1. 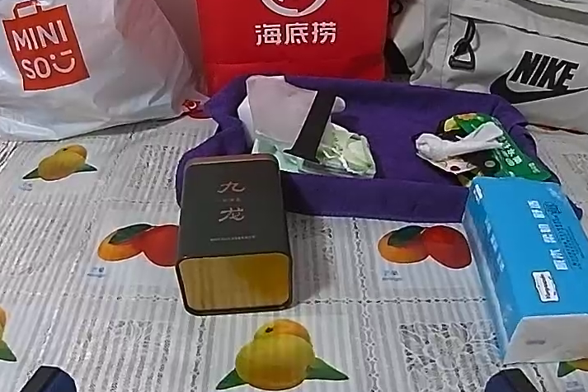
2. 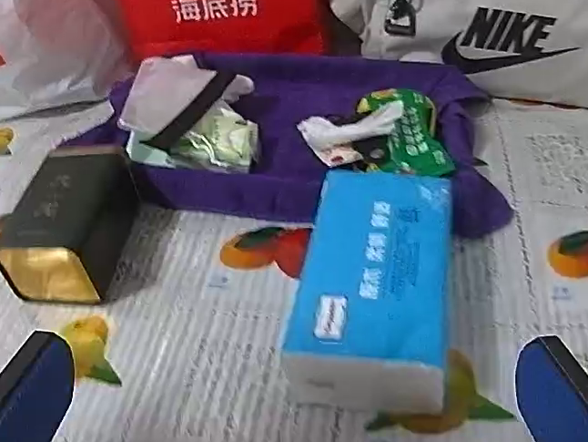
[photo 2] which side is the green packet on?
right
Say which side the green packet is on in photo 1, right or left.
right
